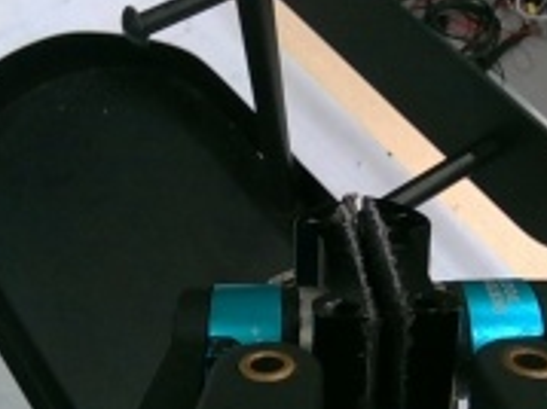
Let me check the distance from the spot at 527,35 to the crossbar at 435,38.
50.8 inches
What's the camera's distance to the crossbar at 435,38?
5.0 inches
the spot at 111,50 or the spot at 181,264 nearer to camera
The spot at 181,264
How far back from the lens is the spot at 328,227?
4.4 inches
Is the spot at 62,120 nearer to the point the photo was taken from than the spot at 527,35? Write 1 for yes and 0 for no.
1
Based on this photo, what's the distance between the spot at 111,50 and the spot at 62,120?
1.8 inches
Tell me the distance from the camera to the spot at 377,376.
3.3 inches
